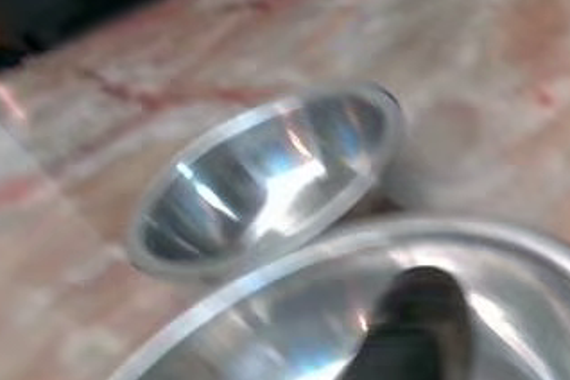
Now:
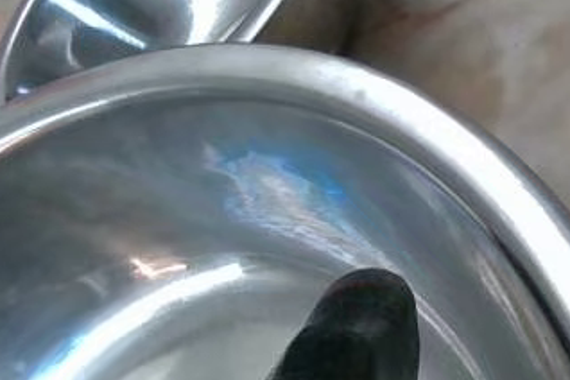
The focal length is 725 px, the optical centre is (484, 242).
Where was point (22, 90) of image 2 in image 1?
[154, 231]
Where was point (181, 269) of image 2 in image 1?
[261, 343]
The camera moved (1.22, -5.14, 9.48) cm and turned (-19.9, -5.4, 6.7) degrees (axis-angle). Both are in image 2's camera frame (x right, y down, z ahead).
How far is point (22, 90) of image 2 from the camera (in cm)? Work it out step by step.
In image 1: (154, 231)
Lens distortion: small
With the camera's turn undone = (154, 231) rotated by (19.9, 5.4, -6.7) degrees = (203, 10)
Parallax in x = 203 - 22 = 181 px
Pixels from centre = 203 - 484 = -281 px
Depth = (focal length × move right - pixels from centre × move ahead) / parallax = (725 × 1.22 - (-281) × 9.48) / 181 = (884.5 - (-2663.88)) / 181 = 3548.38 / 181 = 19.6 cm
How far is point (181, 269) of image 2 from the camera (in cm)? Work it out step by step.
In image 1: (261, 343)
Lens distortion: small
With the camera's turn undone = (261, 343) rotated by (19.9, 5.4, -6.7) degrees = (331, 111)
Parallax in y = 111 - 269 = -158 px
Pixels from centre = 111 - 242 = -131 px
Depth = (focal length × move down - pixels from centre × move ahead) / parallax = (725 × (-5.14) - (-131) × 9.48) / (-158) = (-3726.5 - (-1241.88)) / (-158) = -2484.62 / (-158) = 15.7 cm
